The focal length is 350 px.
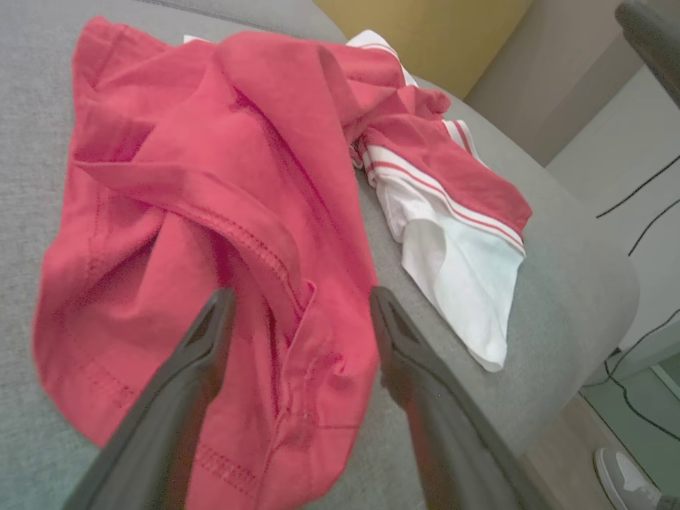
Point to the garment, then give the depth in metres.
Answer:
(187, 178), 0.116 metres

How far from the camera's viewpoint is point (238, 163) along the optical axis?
13.3cm

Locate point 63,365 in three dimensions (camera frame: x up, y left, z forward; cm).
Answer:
(-3.4, 8.6, 9.6)

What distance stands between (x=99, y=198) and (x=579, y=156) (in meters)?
1.177

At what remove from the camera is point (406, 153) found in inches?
9.45

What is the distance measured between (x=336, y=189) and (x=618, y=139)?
109.1 centimetres

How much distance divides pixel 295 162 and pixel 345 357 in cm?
8.8

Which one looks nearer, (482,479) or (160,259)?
(482,479)

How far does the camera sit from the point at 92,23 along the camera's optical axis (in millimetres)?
175

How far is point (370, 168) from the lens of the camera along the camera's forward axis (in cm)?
23.0

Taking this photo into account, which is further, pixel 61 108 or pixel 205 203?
pixel 61 108

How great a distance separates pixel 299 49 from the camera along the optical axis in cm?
15.3

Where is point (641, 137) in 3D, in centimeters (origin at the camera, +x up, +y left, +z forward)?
(28.8, -73.3, 90.6)

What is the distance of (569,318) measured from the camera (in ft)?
0.966

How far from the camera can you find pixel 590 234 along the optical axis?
0.438 meters

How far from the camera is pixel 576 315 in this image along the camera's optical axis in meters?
0.305

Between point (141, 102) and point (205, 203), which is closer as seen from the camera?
point (205, 203)

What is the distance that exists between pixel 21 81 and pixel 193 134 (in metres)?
0.107
